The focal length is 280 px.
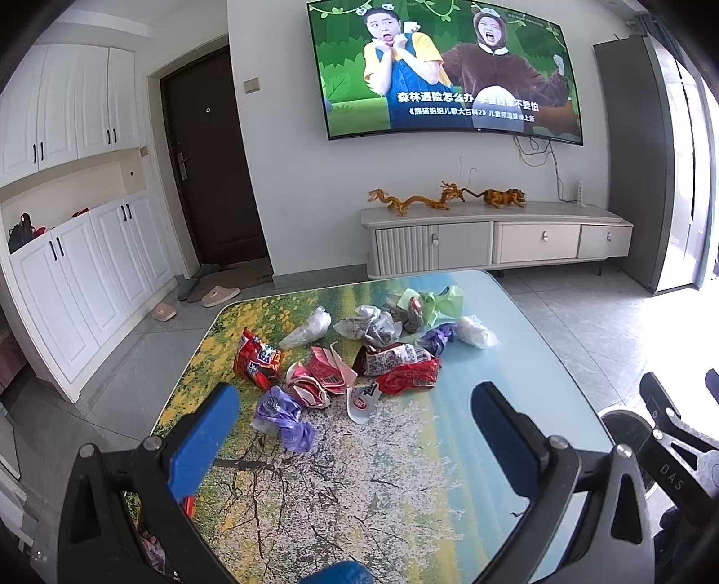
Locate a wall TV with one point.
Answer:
[450, 72]

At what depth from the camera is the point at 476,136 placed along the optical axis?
1.203 meters

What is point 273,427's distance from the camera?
10.80 inches

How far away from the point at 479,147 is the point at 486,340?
1.351 m

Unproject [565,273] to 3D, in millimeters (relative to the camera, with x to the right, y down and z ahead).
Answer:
(1327, -182, 1367)

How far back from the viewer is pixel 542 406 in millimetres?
252

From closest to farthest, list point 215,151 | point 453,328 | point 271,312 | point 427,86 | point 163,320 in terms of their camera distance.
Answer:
point 453,328
point 271,312
point 427,86
point 163,320
point 215,151

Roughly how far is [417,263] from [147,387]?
149.0cm

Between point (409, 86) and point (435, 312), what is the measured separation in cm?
125.3

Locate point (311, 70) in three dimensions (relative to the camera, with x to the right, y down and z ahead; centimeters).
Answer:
(-23.3, -121.3, 105.0)

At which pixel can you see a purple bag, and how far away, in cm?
[283, 418], 27.2 cm

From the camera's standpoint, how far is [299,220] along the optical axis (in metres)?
1.492

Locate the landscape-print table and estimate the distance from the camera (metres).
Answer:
(405,472), 0.228 metres

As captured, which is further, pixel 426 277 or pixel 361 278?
pixel 361 278

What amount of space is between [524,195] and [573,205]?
46.8cm

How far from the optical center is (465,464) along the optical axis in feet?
0.725

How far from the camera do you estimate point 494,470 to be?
8.12 inches

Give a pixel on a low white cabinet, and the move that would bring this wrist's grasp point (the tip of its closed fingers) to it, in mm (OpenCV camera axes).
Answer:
(494, 238), offset (688, -348, 1088)

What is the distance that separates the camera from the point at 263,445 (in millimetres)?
273

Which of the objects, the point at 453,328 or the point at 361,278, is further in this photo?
the point at 361,278

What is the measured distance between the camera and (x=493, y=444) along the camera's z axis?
0.080m
